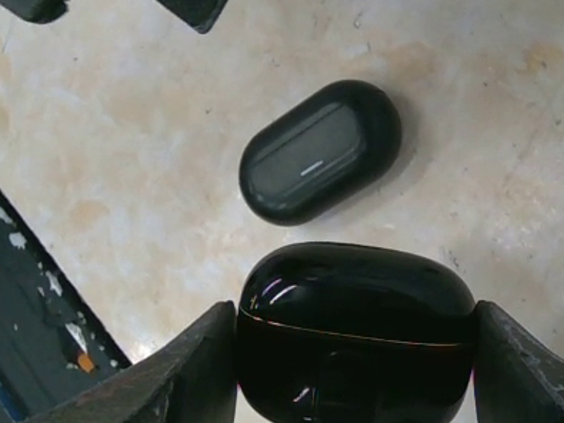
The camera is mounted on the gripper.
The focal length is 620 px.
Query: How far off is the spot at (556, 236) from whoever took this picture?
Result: 7.9 in
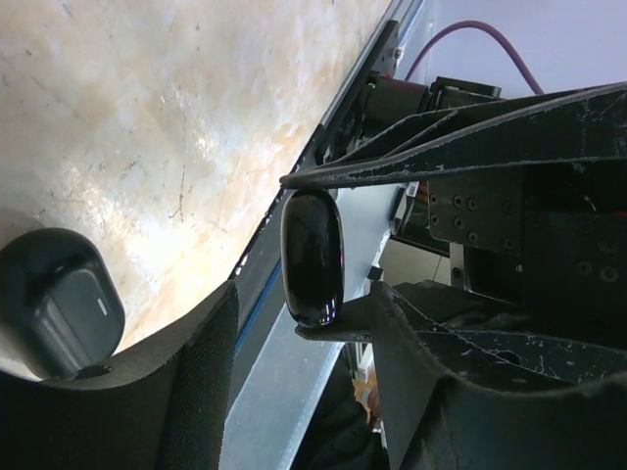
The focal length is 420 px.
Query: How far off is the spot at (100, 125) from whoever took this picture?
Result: 6.2 in
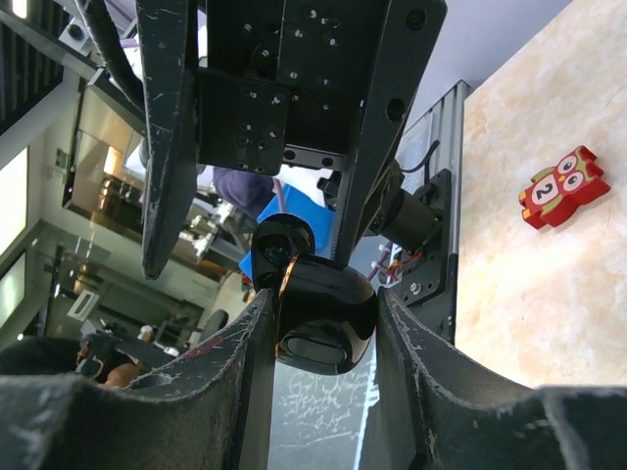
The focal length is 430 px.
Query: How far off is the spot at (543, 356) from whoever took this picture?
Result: 11.9 in
